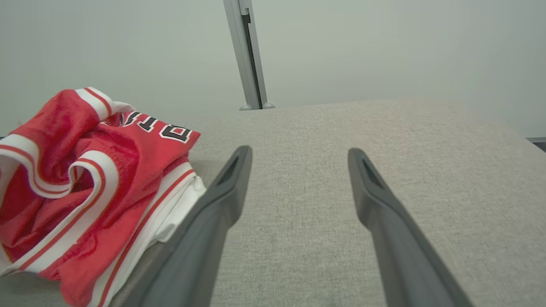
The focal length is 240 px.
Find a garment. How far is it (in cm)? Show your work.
Location: (87, 178)
Edges: (60, 281), (117, 102)
Apparent size = √((117 - 60)² + (281 - 102)²) = 188 px
Physical size ≈ 14.6 cm
Depth = focal length · physical size / apparent size = 240 · 14.6 / 188 = 18.6 cm
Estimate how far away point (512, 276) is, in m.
0.167
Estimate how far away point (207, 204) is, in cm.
7.5
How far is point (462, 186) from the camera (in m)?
0.238
